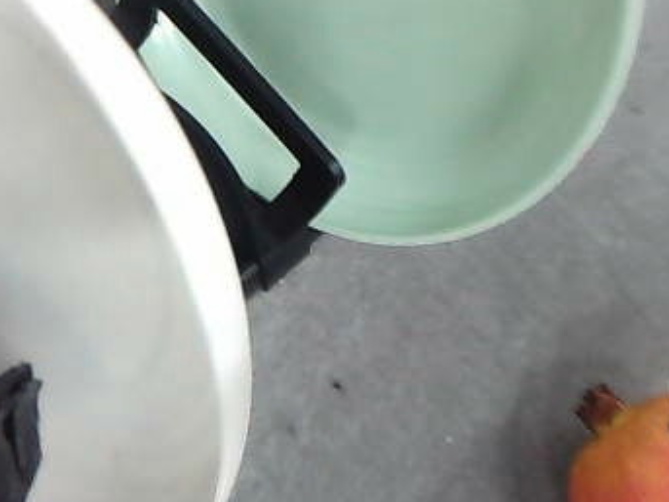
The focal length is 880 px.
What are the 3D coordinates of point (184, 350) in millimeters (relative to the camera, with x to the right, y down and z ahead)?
(-38, 25, 227)

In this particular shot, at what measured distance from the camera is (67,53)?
16.1 cm

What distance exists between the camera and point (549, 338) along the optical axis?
1.262 feet

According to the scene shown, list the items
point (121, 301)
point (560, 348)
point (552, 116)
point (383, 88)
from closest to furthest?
point (121, 301), point (552, 116), point (383, 88), point (560, 348)

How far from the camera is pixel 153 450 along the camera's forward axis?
9.94 inches

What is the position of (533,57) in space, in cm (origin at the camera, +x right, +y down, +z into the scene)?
(6.4, -6.2, 28.1)

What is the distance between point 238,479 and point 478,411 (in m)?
0.101

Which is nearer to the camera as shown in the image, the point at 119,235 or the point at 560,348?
the point at 119,235

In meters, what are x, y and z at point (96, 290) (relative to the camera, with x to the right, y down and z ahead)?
(-0.066, 0.011, 0.250)

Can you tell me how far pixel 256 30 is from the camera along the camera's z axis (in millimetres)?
339

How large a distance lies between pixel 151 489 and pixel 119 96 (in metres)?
0.129

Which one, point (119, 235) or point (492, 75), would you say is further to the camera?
point (492, 75)

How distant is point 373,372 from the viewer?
364 mm

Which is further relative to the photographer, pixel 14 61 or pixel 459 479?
pixel 459 479

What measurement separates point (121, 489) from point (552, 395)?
7.54 inches

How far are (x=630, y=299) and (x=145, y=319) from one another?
0.242m

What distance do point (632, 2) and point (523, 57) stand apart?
0.046 m

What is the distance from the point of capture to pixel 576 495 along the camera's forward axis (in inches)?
13.30

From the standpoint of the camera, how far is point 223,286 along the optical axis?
184 mm

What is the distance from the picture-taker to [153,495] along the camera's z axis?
25.1 centimetres

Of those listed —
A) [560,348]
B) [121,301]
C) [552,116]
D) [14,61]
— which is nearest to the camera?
[14,61]

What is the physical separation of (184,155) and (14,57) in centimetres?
7.4

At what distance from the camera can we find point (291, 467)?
0.348 m
